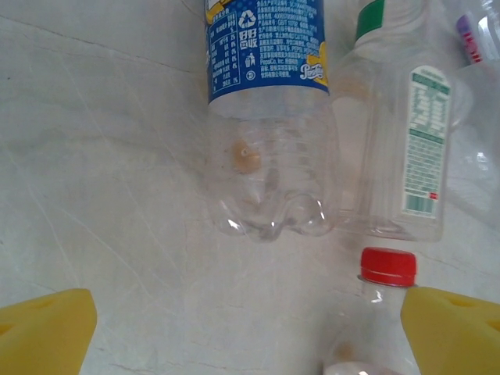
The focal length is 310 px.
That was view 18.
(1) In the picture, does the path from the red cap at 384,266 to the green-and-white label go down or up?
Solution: up
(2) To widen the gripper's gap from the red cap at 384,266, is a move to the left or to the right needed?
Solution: left
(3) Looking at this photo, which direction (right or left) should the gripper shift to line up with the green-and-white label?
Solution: right
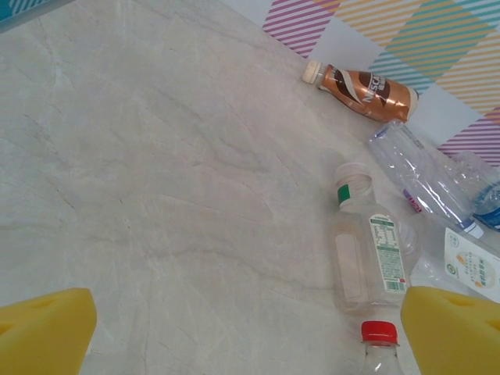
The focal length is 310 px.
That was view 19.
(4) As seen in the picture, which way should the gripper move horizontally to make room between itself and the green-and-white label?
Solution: left
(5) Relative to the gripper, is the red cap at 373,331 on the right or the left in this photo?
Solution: right
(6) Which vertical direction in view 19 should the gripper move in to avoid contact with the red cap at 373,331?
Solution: up
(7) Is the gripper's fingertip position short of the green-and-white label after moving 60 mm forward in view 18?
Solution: yes
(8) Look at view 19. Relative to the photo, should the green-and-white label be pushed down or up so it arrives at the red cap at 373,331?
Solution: down
